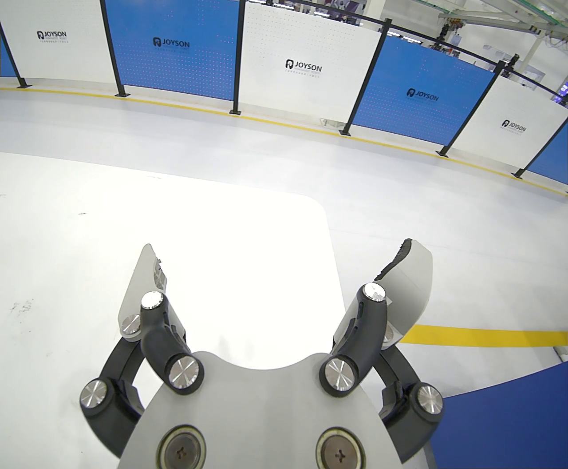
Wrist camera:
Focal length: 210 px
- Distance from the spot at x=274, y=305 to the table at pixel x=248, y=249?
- I get 0.101 m.
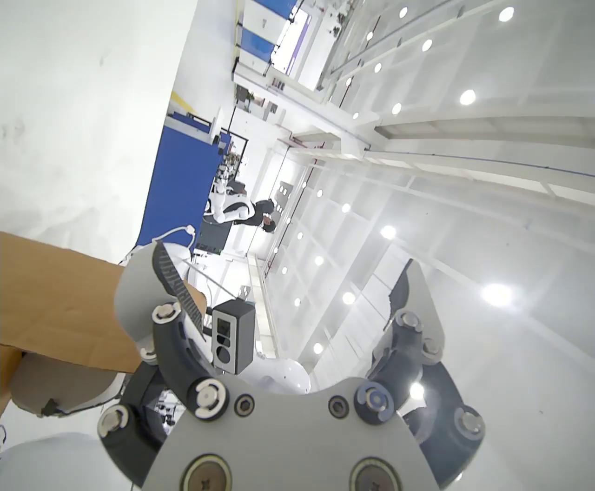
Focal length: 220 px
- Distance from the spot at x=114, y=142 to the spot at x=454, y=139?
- I get 8.493 m.
